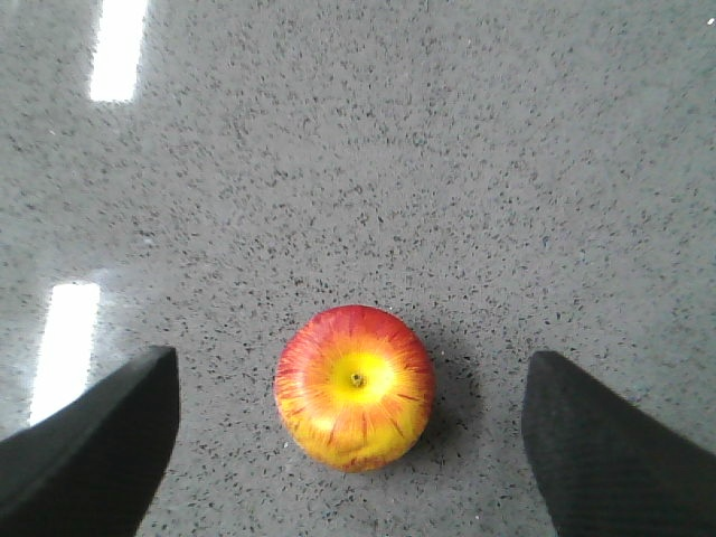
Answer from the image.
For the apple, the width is 68 millimetres.
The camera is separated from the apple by 236 millimetres.
